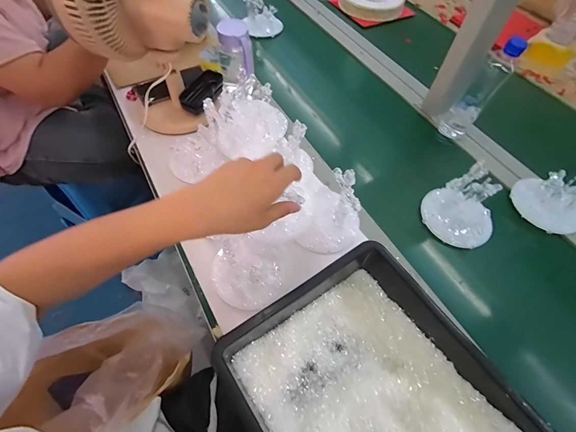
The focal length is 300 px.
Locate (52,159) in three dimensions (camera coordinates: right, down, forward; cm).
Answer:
(-59.0, -14.1, 75.6)

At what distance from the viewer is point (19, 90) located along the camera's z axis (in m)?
0.656

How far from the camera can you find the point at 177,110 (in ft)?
2.179

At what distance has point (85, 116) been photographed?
2.533ft

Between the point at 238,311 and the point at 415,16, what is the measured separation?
1106 millimetres

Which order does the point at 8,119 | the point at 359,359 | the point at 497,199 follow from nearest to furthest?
the point at 359,359
the point at 497,199
the point at 8,119

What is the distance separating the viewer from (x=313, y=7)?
1006 mm

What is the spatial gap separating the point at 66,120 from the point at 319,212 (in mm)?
717

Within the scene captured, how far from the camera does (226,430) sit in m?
0.482

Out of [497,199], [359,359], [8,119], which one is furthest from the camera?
[8,119]

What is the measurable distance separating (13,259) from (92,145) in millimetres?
543

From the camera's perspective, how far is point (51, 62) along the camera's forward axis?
637 millimetres

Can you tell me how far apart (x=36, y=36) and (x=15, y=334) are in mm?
784

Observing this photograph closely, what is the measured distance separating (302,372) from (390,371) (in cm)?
12.1

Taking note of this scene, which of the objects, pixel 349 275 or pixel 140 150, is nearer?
pixel 349 275

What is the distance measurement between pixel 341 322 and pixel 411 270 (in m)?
0.160

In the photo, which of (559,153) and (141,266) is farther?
(141,266)

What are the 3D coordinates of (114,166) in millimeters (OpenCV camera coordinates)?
(-473, -134, 824)

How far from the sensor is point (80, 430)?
1.566ft

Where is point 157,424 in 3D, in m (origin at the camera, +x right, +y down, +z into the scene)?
(-0.201, 0.321, 0.464)

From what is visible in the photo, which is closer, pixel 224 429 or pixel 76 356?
pixel 224 429

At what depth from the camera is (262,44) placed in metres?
0.938

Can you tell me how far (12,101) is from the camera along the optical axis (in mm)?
736
